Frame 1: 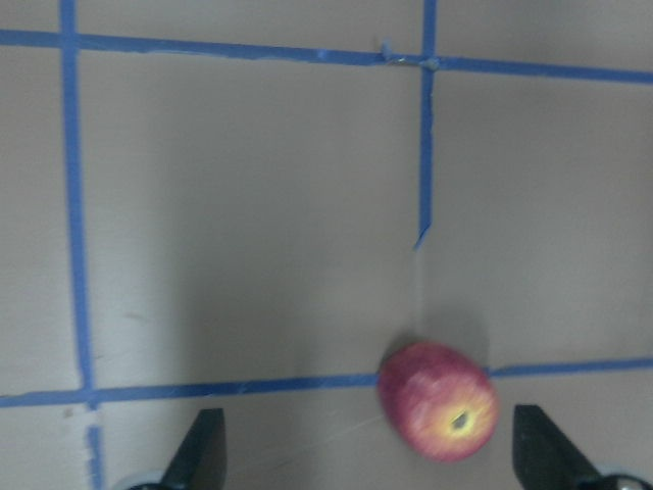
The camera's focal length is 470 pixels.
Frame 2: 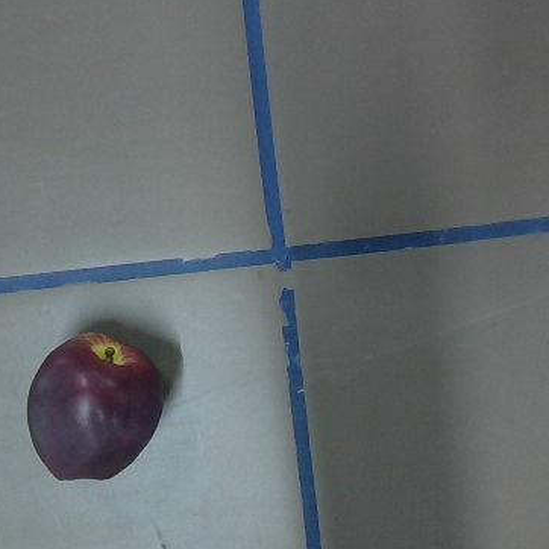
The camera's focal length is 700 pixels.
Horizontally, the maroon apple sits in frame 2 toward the left.
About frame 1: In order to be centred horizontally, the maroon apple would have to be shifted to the left.
